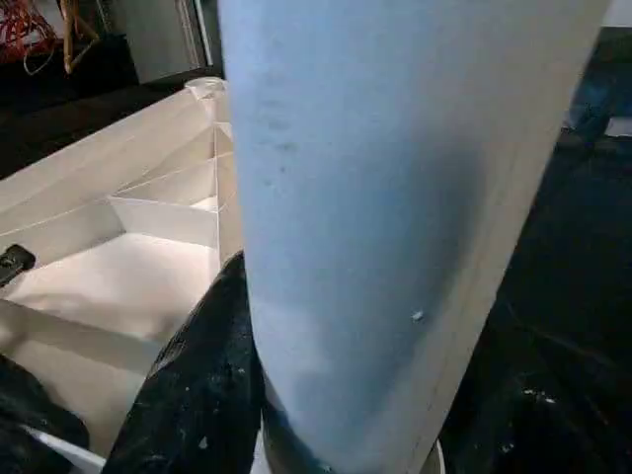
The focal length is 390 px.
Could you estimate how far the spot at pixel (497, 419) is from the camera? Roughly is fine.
I'd say 3 in.
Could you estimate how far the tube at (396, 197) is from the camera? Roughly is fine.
I'd say 2 in.
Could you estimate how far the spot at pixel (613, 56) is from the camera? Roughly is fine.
I'd say 23 in.
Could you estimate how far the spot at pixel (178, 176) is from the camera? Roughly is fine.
I'd say 15 in.
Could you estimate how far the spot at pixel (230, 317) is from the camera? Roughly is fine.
I'd say 3 in.
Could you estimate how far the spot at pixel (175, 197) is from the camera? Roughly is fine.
I'd say 14 in.
